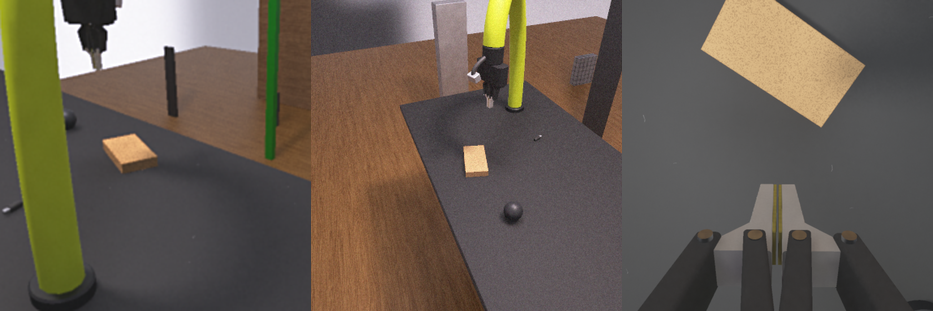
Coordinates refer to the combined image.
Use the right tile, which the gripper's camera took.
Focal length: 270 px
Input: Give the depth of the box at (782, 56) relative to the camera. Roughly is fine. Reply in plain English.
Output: Judging by eye, the box at (782, 56) is 11 inches from the camera.
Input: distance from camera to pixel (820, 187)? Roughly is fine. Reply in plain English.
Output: The range from the camera to pixel (820, 187) is 14 inches.
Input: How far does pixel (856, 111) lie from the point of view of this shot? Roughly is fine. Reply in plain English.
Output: The distance between the lens and pixel (856, 111) is 13 inches.
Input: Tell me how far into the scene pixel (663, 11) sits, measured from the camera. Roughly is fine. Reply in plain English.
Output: Pixel (663, 11) sits 11 inches from the camera.
